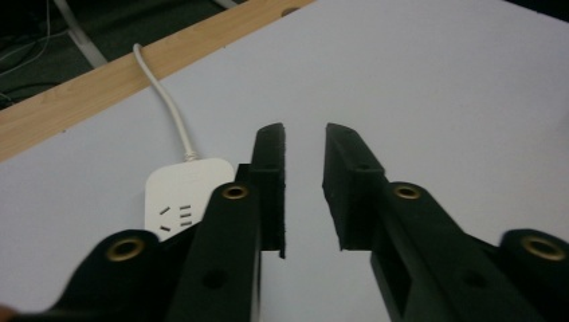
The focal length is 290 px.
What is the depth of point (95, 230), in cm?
23.1
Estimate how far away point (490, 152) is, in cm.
29.2
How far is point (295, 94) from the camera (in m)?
0.335
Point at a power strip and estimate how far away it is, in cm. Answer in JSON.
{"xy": [183, 184], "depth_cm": 22.1}
